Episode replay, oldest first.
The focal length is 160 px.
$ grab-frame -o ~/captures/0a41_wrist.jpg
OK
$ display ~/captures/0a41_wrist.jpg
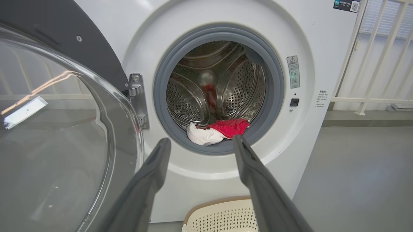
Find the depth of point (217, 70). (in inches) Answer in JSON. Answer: {"value_in": 25.7}
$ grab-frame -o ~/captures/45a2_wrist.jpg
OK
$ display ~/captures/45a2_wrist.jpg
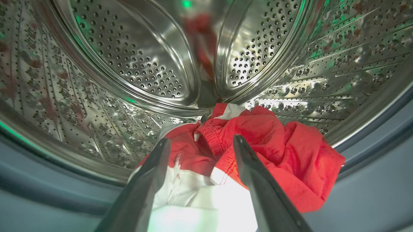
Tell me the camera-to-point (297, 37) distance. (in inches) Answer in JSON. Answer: {"value_in": 11.4}
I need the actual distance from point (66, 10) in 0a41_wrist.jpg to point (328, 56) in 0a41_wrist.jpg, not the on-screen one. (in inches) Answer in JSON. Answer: {"value_in": 18.7}
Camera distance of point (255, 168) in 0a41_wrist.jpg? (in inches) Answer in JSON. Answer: {"value_in": 2.9}
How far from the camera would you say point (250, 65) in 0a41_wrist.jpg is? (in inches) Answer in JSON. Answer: {"value_in": 26.0}
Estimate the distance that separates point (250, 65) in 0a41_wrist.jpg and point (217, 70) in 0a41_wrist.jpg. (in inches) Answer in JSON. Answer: {"value_in": 5.4}
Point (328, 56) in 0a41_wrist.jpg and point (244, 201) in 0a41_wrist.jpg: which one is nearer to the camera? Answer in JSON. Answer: {"value": "point (328, 56) in 0a41_wrist.jpg"}
